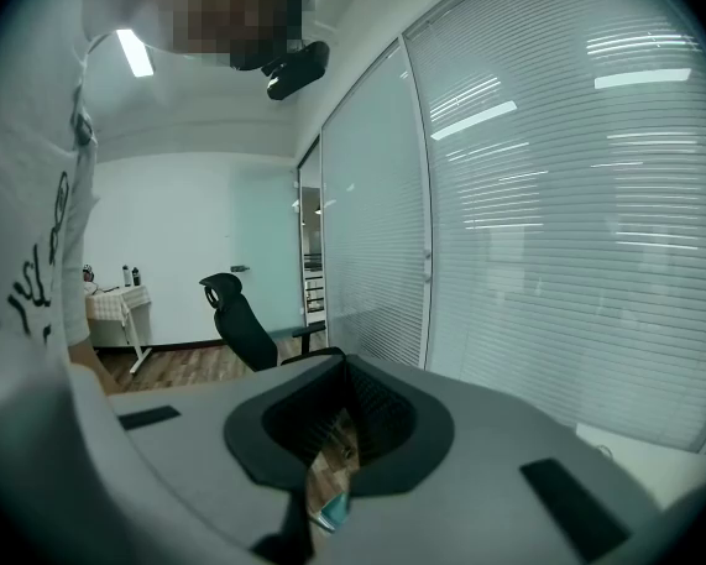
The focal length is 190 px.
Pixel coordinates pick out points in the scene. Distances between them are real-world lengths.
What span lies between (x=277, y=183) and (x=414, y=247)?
2125mm

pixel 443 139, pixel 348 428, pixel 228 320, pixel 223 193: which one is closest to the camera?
pixel 443 139

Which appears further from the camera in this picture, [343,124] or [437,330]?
[343,124]

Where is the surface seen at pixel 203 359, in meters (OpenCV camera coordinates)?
(-1.825, 0.978, 1.862)

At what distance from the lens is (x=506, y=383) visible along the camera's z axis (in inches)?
18.50

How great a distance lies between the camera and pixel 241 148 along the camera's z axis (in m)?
1.80

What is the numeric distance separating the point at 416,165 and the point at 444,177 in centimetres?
15.6

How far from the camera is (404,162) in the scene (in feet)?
2.33

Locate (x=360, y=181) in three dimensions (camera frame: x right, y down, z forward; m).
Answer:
(0.045, -0.598, 1.006)

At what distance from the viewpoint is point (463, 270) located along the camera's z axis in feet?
1.92

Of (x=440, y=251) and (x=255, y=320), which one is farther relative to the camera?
(x=255, y=320)

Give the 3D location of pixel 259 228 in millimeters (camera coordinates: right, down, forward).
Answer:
(-1158, -656, 2082)

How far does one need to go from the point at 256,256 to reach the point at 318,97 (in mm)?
1914

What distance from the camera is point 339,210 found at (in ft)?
4.16

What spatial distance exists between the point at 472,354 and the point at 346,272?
2.957ft

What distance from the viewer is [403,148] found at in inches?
27.43

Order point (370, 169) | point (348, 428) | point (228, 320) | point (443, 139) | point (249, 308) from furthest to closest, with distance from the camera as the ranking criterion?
point (348, 428) > point (249, 308) > point (370, 169) > point (228, 320) > point (443, 139)

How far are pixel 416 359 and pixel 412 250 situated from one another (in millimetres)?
502

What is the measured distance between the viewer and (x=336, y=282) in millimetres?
1436

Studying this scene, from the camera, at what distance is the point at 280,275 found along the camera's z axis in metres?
2.29

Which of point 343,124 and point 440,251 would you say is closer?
point 440,251

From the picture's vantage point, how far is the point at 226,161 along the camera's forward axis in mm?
1757

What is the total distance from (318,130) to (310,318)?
7.370 feet
